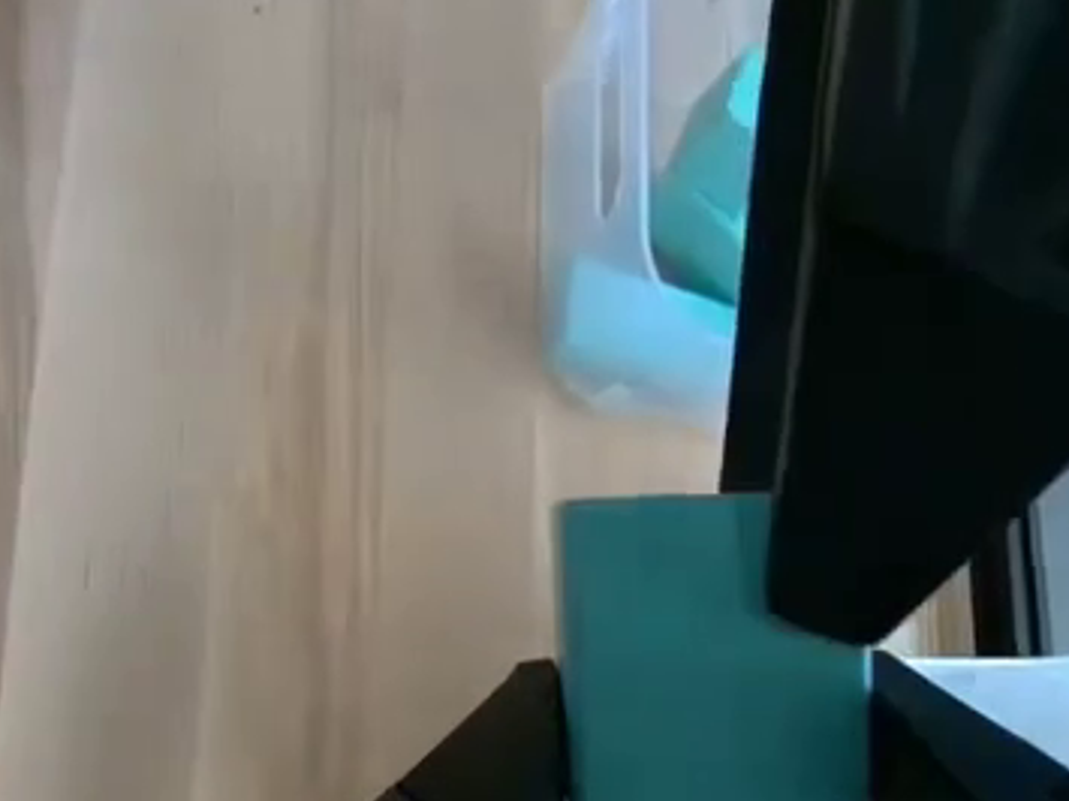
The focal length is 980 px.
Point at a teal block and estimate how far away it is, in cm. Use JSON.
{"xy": [715, 700], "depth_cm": 9.1}
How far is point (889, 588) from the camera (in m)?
0.083
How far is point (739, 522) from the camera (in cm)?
9.1
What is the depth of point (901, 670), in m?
0.098
